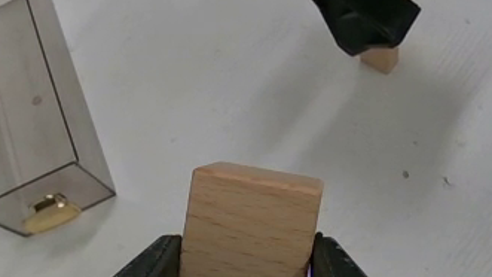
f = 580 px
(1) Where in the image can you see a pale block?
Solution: (251, 212)
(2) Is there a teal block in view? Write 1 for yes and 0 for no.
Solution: 0
